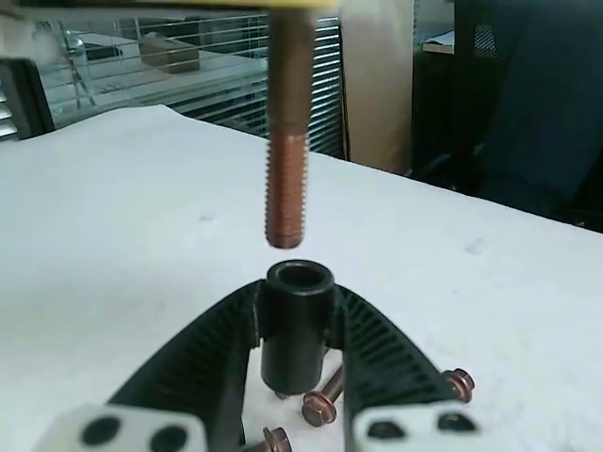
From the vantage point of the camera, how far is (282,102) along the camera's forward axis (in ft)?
0.27

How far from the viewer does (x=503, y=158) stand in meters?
0.63

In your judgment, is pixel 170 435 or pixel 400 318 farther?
pixel 400 318

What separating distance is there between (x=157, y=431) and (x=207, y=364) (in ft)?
0.07

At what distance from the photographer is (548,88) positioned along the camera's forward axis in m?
0.56

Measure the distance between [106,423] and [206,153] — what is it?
1.813 feet

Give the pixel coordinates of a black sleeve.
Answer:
(298,326)

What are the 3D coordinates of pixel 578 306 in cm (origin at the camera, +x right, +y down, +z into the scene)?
(21.7, 6.4, 34.3)

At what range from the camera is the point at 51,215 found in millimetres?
441

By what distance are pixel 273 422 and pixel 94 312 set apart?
0.17m

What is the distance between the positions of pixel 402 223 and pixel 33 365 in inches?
13.30

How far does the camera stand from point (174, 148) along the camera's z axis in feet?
2.00

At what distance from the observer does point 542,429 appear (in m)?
0.24

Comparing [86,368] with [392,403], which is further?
[86,368]

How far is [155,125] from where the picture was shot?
0.69 m

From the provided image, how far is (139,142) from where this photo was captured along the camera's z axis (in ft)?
2.04

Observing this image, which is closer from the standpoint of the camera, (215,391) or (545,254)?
(215,391)

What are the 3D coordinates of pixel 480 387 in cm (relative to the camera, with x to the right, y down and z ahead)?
(10.7, 10.1, 26.7)
